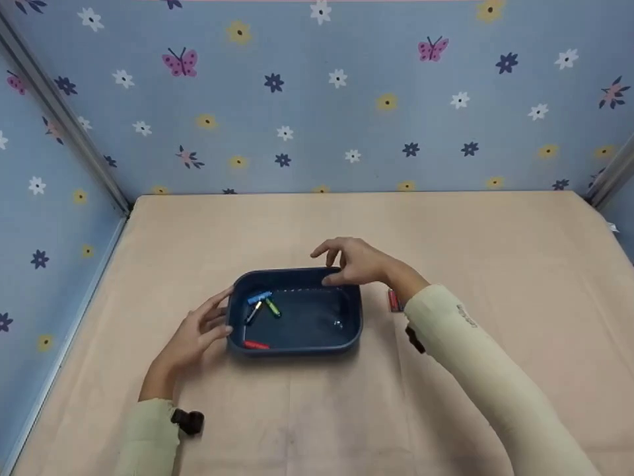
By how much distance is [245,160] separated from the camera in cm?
83.0

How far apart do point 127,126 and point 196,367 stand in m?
0.532

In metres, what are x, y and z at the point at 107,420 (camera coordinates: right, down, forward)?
(-0.352, 0.308, 0.585)

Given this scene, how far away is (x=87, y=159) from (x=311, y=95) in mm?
520

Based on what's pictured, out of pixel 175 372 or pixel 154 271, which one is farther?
pixel 154 271

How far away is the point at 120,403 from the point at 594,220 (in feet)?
3.412

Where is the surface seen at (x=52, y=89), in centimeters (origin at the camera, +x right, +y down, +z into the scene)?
(-51.0, -28.5, 67.9)

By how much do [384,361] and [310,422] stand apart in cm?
16.5

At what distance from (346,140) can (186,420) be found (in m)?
0.617

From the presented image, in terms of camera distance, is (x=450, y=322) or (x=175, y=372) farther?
(x=175, y=372)

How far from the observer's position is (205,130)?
2.532ft

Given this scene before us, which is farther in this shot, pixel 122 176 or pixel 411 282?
pixel 122 176

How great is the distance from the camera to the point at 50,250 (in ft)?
2.334

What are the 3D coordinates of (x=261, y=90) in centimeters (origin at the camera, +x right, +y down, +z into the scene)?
(-11.0, -29.3, 69.8)

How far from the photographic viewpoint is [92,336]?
2.241ft

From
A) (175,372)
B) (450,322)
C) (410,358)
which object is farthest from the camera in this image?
(410,358)

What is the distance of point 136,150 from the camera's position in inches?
32.03

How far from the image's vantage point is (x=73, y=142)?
0.754 m

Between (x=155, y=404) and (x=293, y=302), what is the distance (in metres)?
0.301

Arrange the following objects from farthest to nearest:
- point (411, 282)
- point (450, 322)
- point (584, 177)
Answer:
1. point (584, 177)
2. point (411, 282)
3. point (450, 322)

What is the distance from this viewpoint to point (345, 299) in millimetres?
685

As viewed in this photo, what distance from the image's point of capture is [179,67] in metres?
0.666

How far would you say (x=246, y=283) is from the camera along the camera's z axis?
2.365ft
